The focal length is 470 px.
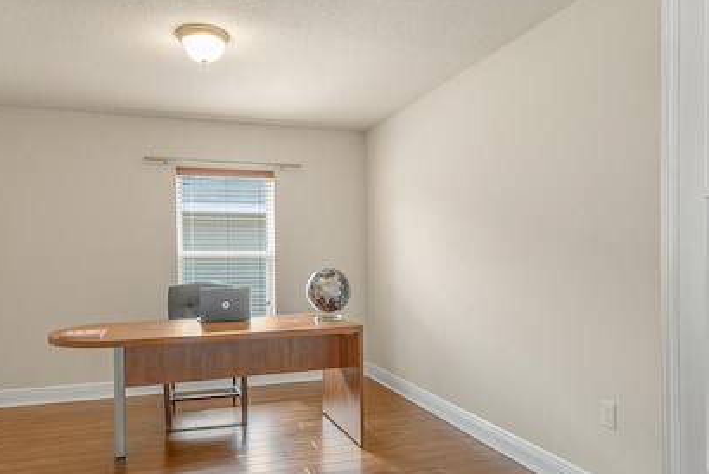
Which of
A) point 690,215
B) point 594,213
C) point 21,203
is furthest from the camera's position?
point 21,203

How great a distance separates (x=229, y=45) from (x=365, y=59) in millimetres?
849

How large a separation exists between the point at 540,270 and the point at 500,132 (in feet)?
2.86

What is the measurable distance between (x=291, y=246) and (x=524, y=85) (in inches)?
97.0

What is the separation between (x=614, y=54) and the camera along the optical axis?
222 cm

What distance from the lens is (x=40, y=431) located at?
298 centimetres

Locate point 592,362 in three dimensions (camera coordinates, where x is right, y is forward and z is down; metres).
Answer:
(1.12, 2.30, 0.61)

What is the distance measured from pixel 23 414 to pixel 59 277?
1083 millimetres

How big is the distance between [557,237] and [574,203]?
199mm

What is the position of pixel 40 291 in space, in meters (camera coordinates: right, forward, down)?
(-2.58, 3.65, 0.45)

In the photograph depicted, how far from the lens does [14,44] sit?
264cm

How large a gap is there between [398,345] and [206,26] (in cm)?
281

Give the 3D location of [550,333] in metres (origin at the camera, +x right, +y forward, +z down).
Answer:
(1.02, 2.53, 0.51)

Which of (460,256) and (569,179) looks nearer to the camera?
(569,179)

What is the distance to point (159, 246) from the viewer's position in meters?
4.02

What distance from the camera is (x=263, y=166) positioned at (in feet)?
14.3

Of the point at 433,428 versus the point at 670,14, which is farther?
the point at 433,428

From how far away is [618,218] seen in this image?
2.18 metres

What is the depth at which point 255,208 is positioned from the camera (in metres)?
4.35

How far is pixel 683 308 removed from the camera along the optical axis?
874mm

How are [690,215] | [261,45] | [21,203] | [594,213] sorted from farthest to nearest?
[21,203] > [261,45] > [594,213] > [690,215]

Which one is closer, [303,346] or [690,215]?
[690,215]

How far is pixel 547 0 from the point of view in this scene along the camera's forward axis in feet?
7.98
